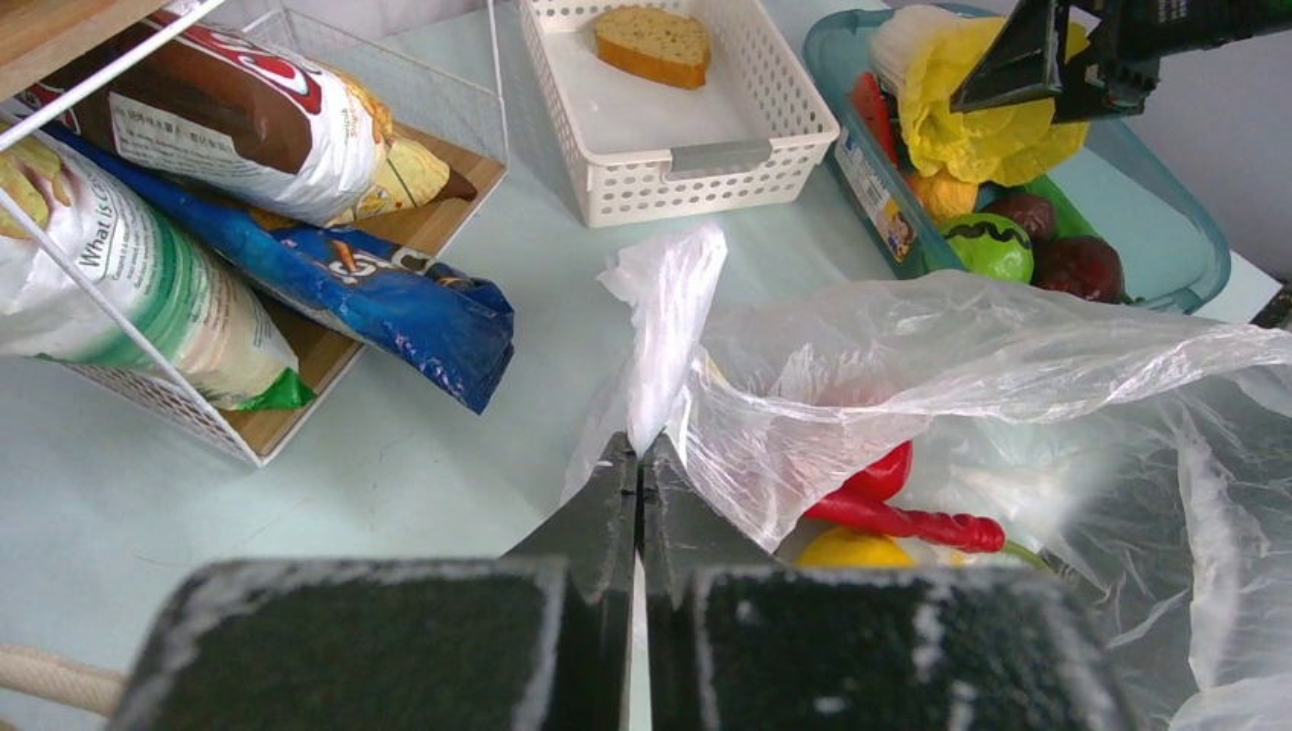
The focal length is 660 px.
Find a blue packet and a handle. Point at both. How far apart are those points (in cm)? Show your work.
Blue packet: pixel (361, 282), depth: about 35.9 cm
Handle: pixel (719, 159), depth: about 48.4 cm
Gap across the image: about 23.6 cm
Depth gap = 48.4 - 35.9 = 12.5 cm
Straight-line distance = sqrt(gap across the image^2 + depth gap^2) = sqrt(23.6^2 + 12.5^2) = 26.7 cm
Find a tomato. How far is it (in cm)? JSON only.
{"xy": [890, 478], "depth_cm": 38.7}
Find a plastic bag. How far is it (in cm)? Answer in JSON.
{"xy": [853, 372], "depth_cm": 24.8}
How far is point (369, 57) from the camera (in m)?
0.613
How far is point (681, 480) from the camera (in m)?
0.114
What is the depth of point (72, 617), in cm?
35.0
